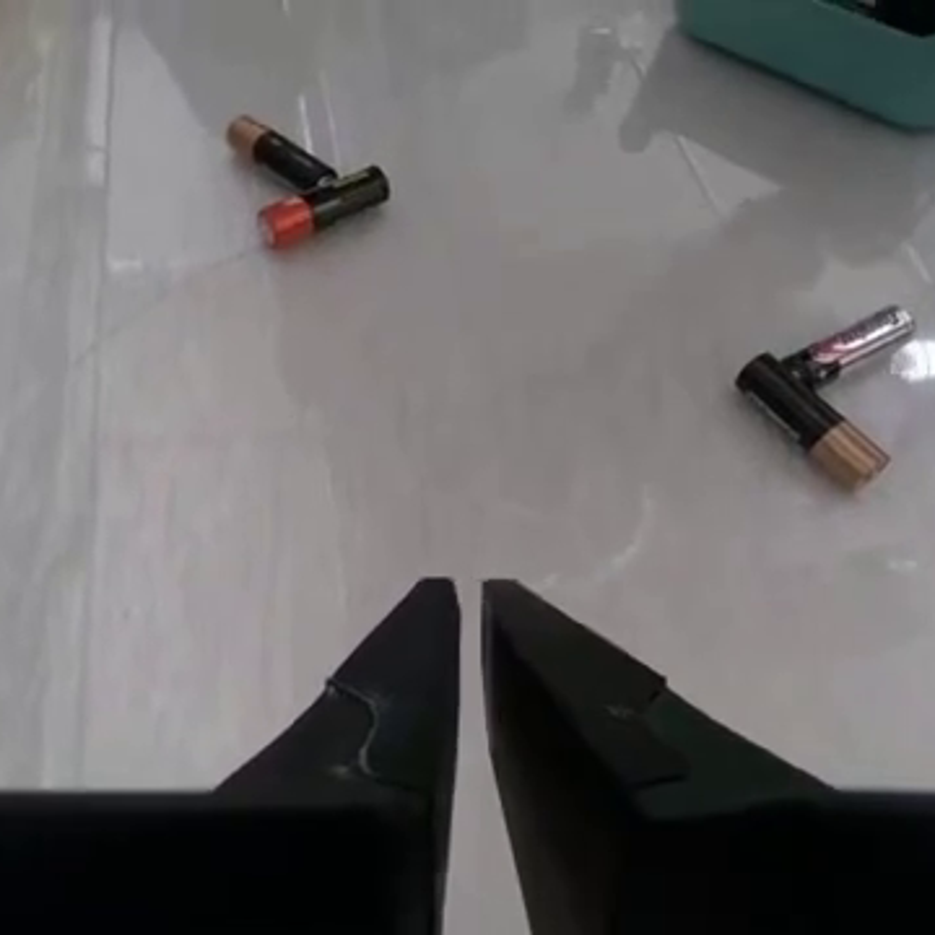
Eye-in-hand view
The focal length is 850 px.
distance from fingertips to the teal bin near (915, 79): 351 mm
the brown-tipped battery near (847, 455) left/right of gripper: Right
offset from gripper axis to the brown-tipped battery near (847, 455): 123 mm right, 25 mm down
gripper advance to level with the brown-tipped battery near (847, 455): 132 mm
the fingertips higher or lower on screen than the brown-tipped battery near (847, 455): Lower
